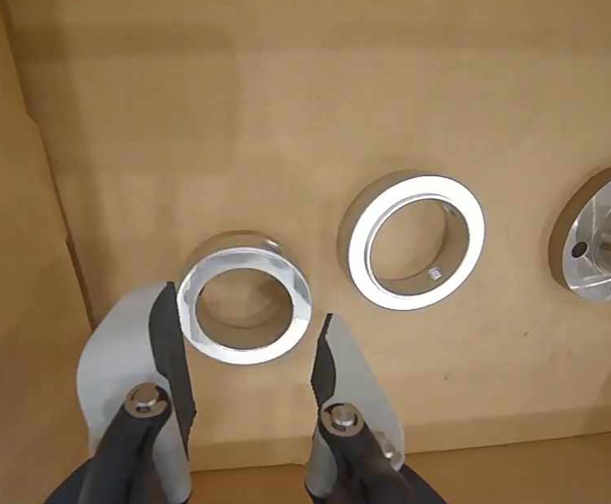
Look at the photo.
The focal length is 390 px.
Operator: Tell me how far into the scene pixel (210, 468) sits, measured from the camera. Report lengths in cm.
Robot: 17.6 centimetres.
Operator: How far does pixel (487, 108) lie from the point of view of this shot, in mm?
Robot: 149 millimetres.
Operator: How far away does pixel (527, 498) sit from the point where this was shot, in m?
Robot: 0.179 metres.
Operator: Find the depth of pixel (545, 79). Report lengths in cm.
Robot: 15.0 centimetres.
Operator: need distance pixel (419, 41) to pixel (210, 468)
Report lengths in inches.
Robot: 7.7 inches.
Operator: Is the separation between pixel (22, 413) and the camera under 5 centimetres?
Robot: No.
